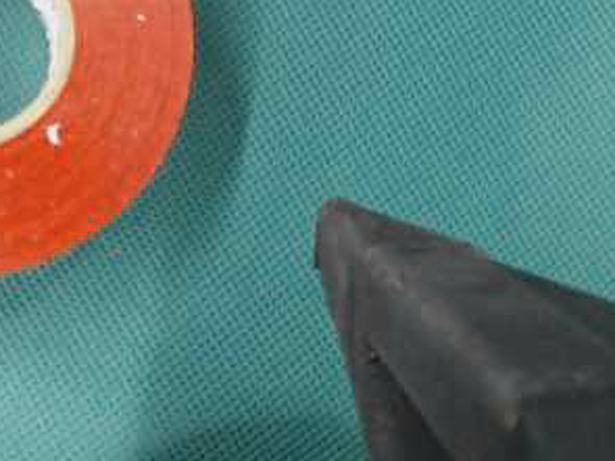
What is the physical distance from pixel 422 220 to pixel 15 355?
0.073 m

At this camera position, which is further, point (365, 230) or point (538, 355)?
point (365, 230)

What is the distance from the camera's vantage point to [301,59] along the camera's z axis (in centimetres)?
23.3

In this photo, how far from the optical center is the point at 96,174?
0.203m

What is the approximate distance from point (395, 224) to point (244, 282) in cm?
8.9

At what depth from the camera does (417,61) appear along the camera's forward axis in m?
0.238

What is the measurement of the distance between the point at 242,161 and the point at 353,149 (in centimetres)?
2.0

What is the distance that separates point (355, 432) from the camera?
22.9 cm

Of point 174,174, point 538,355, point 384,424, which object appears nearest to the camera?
point 538,355

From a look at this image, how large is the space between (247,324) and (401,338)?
0.101m

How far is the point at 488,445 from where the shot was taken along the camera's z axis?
0.099m

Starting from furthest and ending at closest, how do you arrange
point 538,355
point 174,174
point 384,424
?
1. point 174,174
2. point 384,424
3. point 538,355

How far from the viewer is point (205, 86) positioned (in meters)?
0.228

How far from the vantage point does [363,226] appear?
0.476ft

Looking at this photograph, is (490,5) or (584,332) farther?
(490,5)

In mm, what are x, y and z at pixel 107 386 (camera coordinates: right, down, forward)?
(-32, 25, 218)

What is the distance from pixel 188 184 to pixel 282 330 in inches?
1.14

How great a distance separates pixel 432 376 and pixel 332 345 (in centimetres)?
11.6

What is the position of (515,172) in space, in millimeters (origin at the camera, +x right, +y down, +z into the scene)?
(36, -10, 241)

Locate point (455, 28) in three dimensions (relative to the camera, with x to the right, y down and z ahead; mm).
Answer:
(26, -36, 241)

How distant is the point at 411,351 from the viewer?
4.76 inches

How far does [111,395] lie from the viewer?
0.717 feet

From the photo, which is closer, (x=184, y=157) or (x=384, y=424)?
(x=384, y=424)
